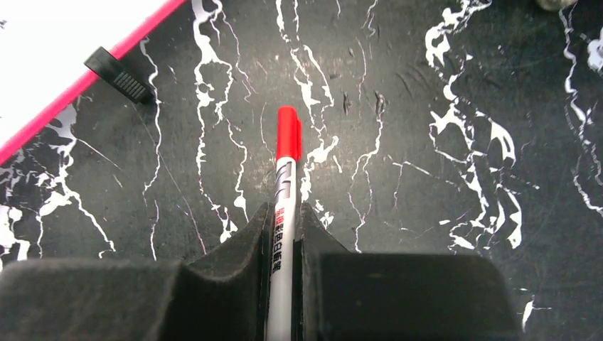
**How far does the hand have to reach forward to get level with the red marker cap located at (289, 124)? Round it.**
5 centimetres.

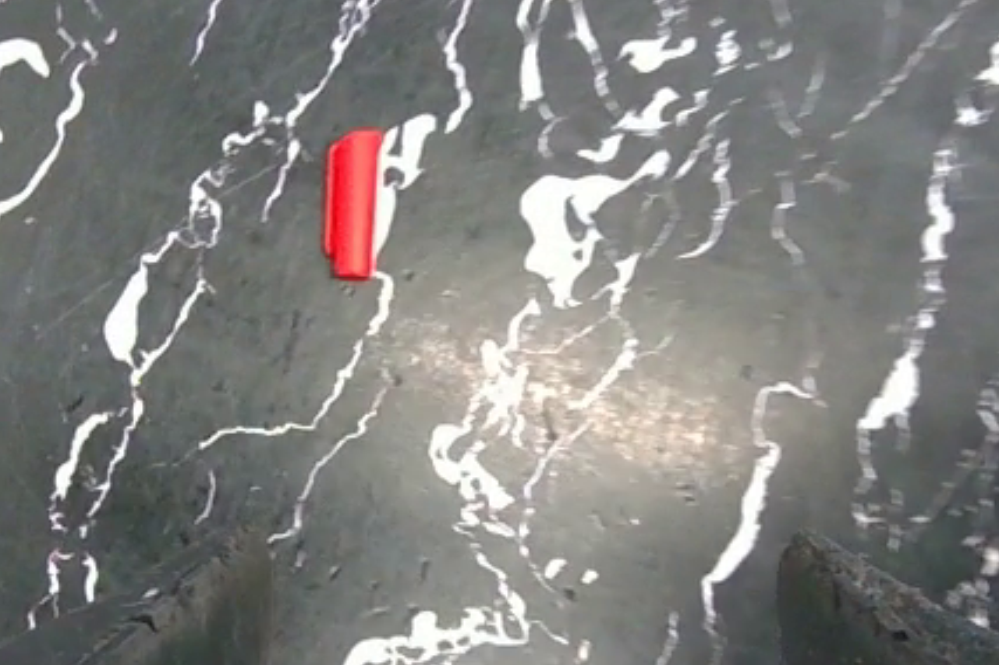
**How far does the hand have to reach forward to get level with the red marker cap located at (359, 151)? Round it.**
17 centimetres.

